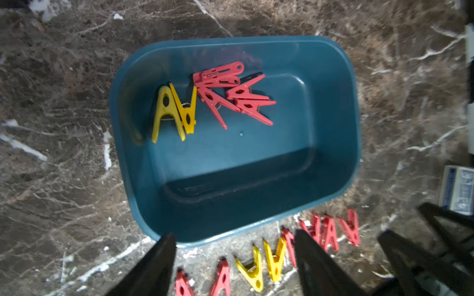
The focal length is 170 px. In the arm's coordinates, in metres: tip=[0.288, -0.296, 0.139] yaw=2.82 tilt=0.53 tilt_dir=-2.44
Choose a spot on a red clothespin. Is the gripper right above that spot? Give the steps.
Red clothespin: pixel (351, 229)
Spot straight below the gripper: (205, 185)
Offset right in the image: about 0.238 m
Offset up in the image: about -0.087 m
Image right, in the arm's axes = (cos(yaw), sin(yaw)) = (cos(2.82), sin(2.82)) = (-0.949, 0.316)
Image up, in the arm's axes = (-sin(yaw), cos(yaw)) = (-0.316, -0.949)
Move = offset right * image right + offset up * image up = 0.238 * (-0.949, 0.316) + (-0.087) * (-0.316, -0.949) = (-0.198, 0.158) m
Target = tip + move = (0.288, -0.296) + (-0.198, 0.158) = (0.090, -0.138) m
Length of the move = sqrt((-0.198)^2 + 0.158^2) = 0.253 m
Lined up (within 0.02 m)? 0.253 >= 0.02, so no
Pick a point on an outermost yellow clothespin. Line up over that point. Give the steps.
Outermost yellow clothespin: pixel (275, 259)
Spot straight below the gripper: (205, 185)
Offset right in the image: about 0.100 m
Offset up in the image: about -0.109 m
Image right, in the arm's axes = (cos(yaw), sin(yaw)) = (cos(2.82), sin(2.82)) = (-0.949, 0.316)
Image up, in the arm's axes = (-sin(yaw), cos(yaw)) = (-0.316, -0.949)
Move = offset right * image right + offset up * image up = 0.100 * (-0.949, 0.316) + (-0.109) * (-0.316, -0.949) = (-0.060, 0.135) m
Target = tip + move = (0.288, -0.296) + (-0.060, 0.135) = (0.228, -0.161) m
Length of the move = sqrt((-0.060)^2 + 0.135^2) = 0.148 m
Lined up to begin with (within 0.02 m)? 0.148 >= 0.02, so no
